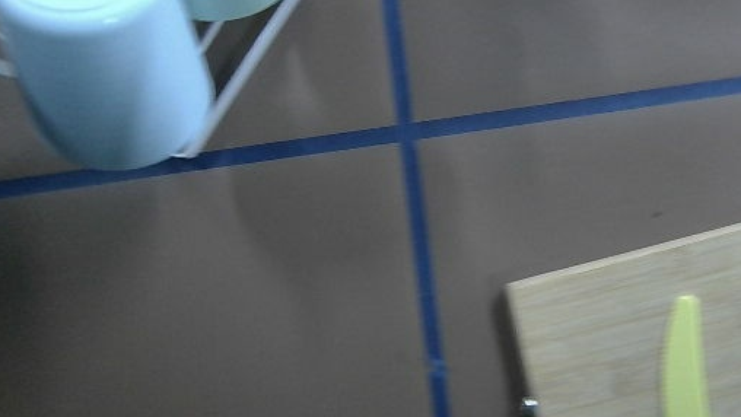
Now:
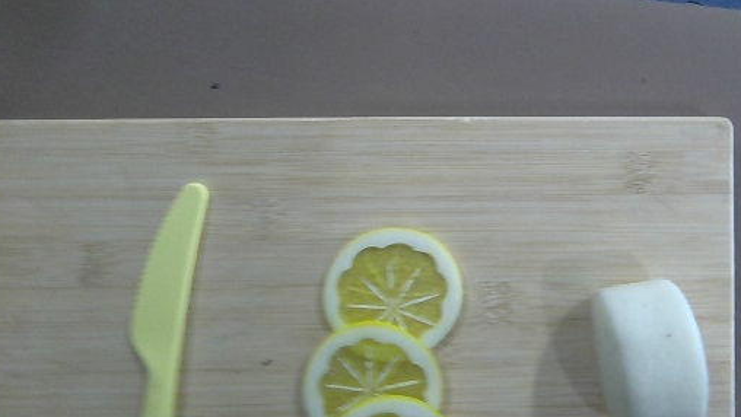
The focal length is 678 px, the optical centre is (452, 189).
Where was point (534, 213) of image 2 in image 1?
out of view
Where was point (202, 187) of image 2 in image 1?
[691, 297]
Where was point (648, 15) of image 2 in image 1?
out of view
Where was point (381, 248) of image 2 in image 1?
out of view
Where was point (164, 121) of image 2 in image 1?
[644, 254]
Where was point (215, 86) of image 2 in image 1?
[657, 214]
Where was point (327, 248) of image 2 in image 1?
out of view
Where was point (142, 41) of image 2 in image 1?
[595, 194]
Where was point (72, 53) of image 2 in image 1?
[545, 217]
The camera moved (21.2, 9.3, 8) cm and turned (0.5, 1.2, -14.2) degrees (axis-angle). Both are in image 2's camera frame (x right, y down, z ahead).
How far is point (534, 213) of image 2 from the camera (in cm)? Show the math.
Same point in image 1: out of view, so can't triangulate
Depth by eye ~ 30.2 cm
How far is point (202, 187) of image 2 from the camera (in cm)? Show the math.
Same point in image 1: (691, 297)
Lens distortion: small
With the camera's turn undone = (691, 297) rotated by (-0.5, -1.2, 14.2) degrees = (641, 356)
Disparity in x = 641 - 202 = 439 px
Pixels from centre = 641 - 452 = 189 px
Depth = (focal length * move right - pixels from centre * move ahead) / disparity = (678 * 21.2 - 189 * 8) / 439 = (14373.6 - 1512) / 439 = 12861.6 / 439 = 29.3 cm
